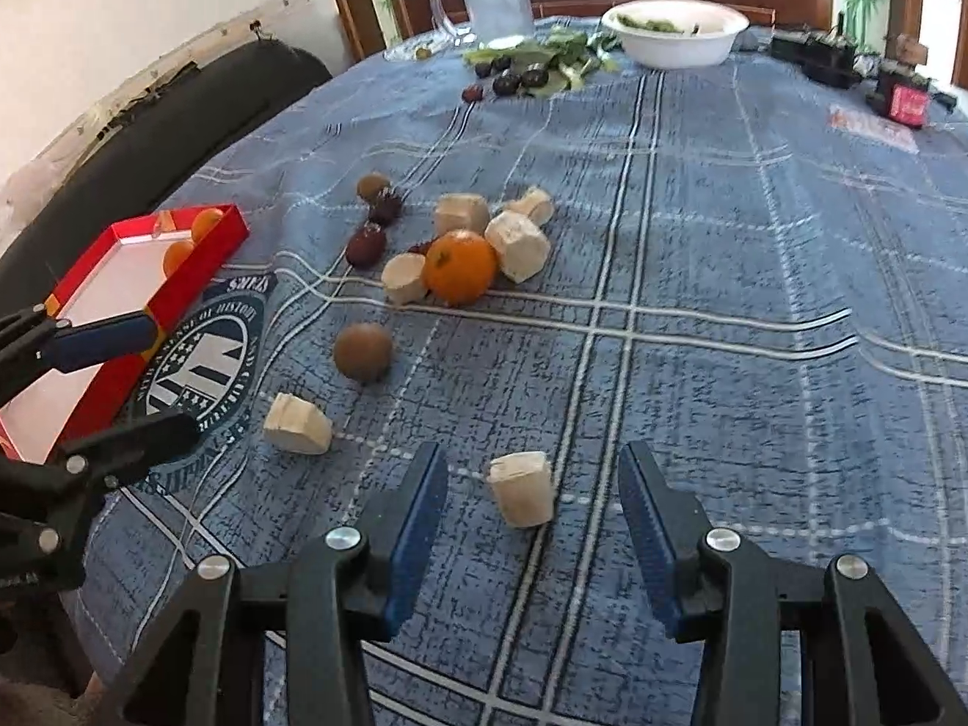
Q1. Does the big orange near (461,266) span less than 70 millimeters in width? Return a boolean.
A1. true

Q2. On screen, must the pale chunk move down or up to reach the blue checked cloth near (756,297)?
A2. up

Q3. Which way, up or down in the image, would the pale chunk have to slide to end up at the red tray near (203,266)?
A3. up

Q4. where is the blue checked cloth near (756,297) relative to the big orange near (461,266) in camera left/right, up/down, forward/back terms?
A4. right by 128 millimeters, down by 12 millimeters and back by 9 millimeters

Q5. Please say which way the pale chunk must be moved horizontally for it to be centred in this photo.
A5. right

Q6. In the picture, is the big orange near (461,266) further left or further right than the red tray near (203,266)?
A6. right

Q7. Does the red tray near (203,266) have to move farther from or closer to the camera to get to the blue checked cloth near (756,297)?
A7. closer

Q8. From where the camera sits, is the pale chunk closer or farther than the red tray near (203,266)?
A8. closer

